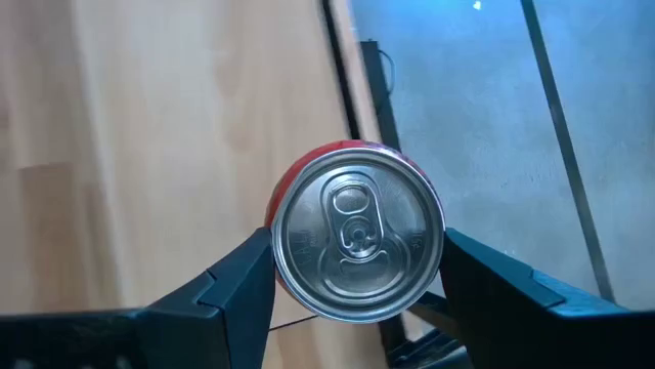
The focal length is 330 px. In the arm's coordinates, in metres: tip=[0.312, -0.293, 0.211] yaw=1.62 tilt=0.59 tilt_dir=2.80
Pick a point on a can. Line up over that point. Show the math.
Can: pixel (355, 221)
Spot straight below the gripper: (365, 242)
Gap right in the image ≈ -0.006 m
Gap up in the image ≈ 0.006 m
Image right, in the arm's axes = (cos(yaw), sin(yaw)) = (cos(1.62), sin(1.62)) = (-0.049, 0.999)
Image up, in the arm's axes = (-sin(yaw), cos(yaw)) = (-0.999, -0.049)
Move = gap right × image right + gap up × image up = -0.006 × (-0.049, 0.999) + 0.006 × (-0.999, -0.049) = (-0.006, -0.006) m
New position = tip + move = (0.312, -0.293) + (-0.006, -0.006) = (0.306, -0.299) m
Length of the move = √((-0.006)² + (-0.006)²) = 0.008 m
Lined up to begin with (within 0.02 m)? 0.008 < 0.02, so yes
